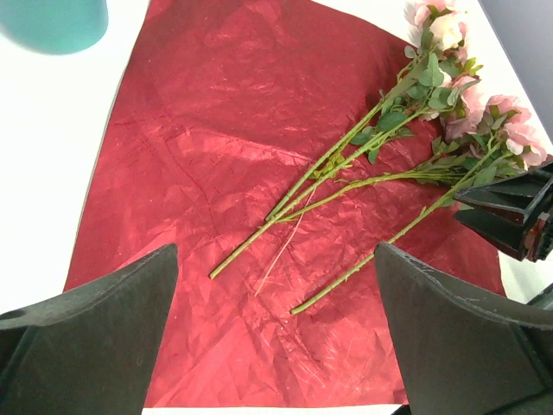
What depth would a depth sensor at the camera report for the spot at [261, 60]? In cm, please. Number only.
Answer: 42.8
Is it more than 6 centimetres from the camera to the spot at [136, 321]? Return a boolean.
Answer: true
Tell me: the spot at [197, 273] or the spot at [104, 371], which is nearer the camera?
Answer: spot at [104, 371]
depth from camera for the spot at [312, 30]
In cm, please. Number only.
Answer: 47.8
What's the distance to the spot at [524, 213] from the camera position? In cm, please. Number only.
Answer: 33.1
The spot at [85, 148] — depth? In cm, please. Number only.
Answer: 32.7
